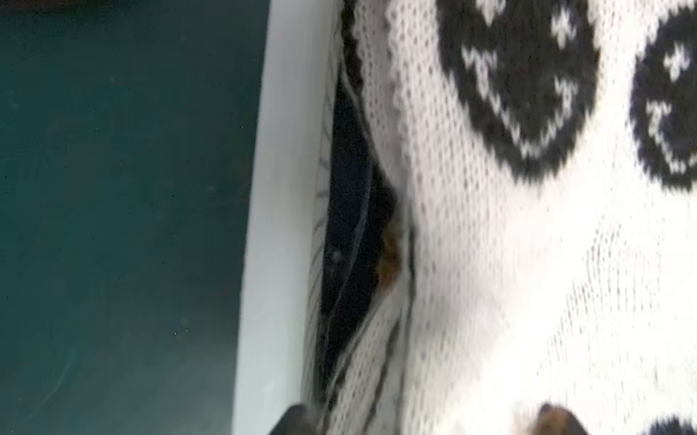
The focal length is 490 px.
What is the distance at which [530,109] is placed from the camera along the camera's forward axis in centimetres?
12.6

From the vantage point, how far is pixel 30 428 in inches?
8.92

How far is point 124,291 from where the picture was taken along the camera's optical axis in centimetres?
23.0

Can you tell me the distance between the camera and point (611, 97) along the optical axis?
0.450 feet

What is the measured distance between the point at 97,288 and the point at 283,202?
126 mm

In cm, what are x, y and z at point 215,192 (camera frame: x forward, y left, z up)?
(23.5, 5.7, 1.2)

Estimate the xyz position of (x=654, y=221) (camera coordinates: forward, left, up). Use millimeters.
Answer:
(153, -105, -1)

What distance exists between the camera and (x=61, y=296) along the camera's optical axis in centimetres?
22.5

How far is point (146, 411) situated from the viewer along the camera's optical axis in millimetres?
235

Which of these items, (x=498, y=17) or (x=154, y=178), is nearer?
(x=498, y=17)

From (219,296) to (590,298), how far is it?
161mm

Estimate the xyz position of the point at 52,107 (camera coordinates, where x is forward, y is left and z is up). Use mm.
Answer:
(219, 117, 43)

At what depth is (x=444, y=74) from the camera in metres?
0.120

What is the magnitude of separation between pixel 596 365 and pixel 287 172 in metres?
0.113

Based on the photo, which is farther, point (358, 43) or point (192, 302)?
point (192, 302)

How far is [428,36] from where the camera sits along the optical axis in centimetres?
11.8

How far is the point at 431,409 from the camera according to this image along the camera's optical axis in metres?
0.120

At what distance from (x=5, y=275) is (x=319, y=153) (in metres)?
0.152

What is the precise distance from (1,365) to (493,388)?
0.639 ft

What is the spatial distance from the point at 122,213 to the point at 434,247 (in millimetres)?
158

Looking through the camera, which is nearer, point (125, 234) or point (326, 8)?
point (326, 8)
